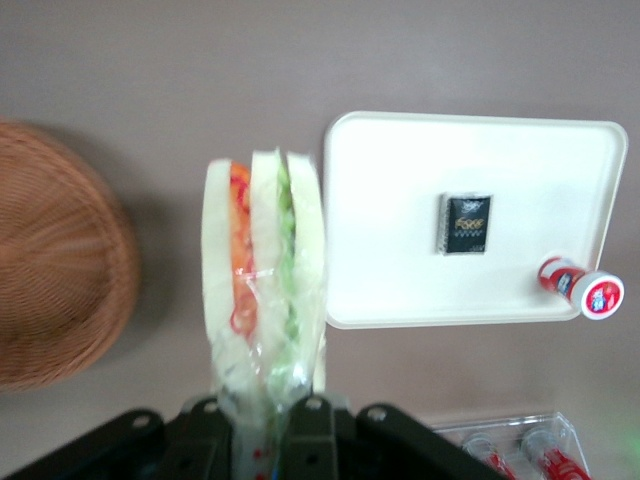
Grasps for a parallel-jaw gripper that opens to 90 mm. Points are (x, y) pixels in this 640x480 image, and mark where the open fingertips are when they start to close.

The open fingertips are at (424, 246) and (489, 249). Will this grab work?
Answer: Yes

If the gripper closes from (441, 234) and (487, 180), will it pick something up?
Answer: No

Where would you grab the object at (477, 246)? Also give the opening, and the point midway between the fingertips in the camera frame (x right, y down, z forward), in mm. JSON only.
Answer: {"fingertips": [[427, 233], [491, 230]], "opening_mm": 83, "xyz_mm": [171, -17, 483]}

